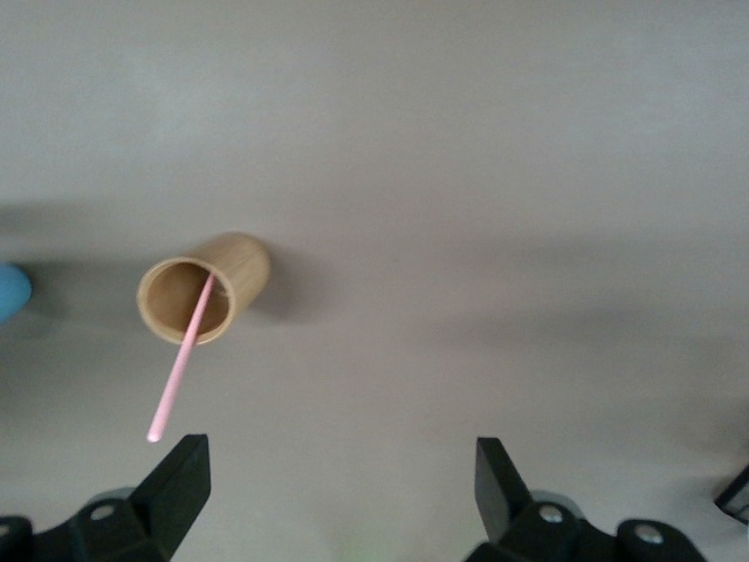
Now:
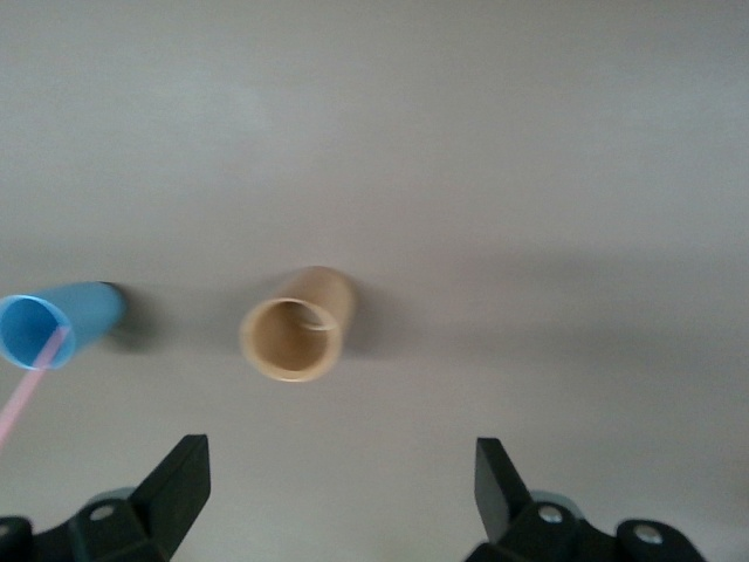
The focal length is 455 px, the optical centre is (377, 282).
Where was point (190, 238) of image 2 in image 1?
[94, 205]
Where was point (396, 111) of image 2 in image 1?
[298, 64]
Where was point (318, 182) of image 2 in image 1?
[224, 141]
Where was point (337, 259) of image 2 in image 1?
[249, 222]
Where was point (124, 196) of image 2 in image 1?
[19, 162]
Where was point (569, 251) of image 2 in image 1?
[484, 205]
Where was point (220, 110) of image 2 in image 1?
[114, 67]
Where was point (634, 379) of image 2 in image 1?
[556, 335]
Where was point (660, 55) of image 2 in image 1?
out of view
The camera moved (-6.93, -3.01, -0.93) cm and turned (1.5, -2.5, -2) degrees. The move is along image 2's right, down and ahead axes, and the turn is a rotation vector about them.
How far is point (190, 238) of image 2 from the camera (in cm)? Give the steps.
Match in image 1: (94, 205)
Lens distortion: small
With the camera's turn undone = (94, 205) rotated by (-1.5, 2.5, 2) degrees = (124, 210)
Disparity in x = 124 - 190 = -66 px
Pixels from centre = 124 - 377 = -253 px
Depth = (focal length * move right - pixels from centre * move ahead) / disparity = (455 * (-6.93) - (-253) * (-0.93)) / (-66) = (-3153.15 - 235.29) / (-66) = -3388.44 / (-66) = 51.3 cm
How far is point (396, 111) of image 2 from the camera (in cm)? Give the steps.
Match in image 1: (298, 64)
Lens distortion: small
With the camera's turn undone = (298, 64) rotated by (-1.5, 2.5, 2) degrees = (326, 78)
Disparity in x = 326 - 396 = -70 px
Pixels from centre = 326 - 377 = -51 px
Depth = (focal length * move right - pixels from centre * move ahead) / disparity = (455 * (-6.93) - (-51) * (-0.93)) / (-70) = (-3153.15 - 47.43) / (-70) = -3200.58 / (-70) = 45.7 cm
